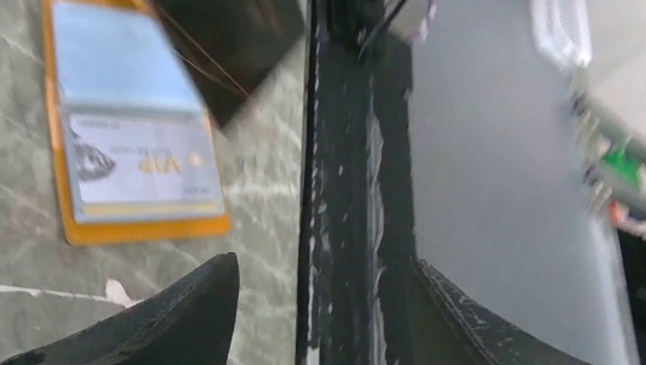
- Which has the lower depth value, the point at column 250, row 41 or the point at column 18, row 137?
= point at column 250, row 41
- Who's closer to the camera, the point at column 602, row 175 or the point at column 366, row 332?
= point at column 366, row 332
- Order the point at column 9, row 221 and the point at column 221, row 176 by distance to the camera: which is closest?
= point at column 9, row 221
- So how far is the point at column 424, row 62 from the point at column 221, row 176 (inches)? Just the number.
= 11.9
